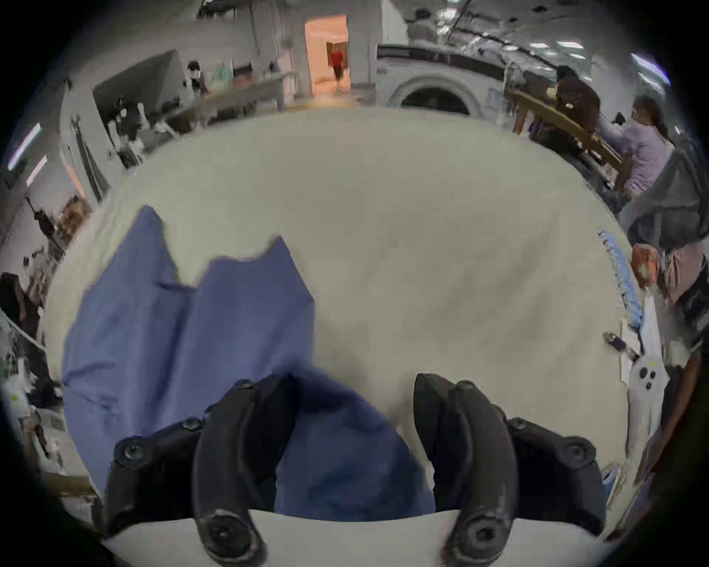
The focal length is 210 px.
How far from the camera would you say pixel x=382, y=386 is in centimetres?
11.5
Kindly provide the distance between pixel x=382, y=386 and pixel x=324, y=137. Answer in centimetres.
41.3
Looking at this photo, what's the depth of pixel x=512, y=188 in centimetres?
23.1
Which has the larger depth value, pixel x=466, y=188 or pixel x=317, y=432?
pixel x=466, y=188
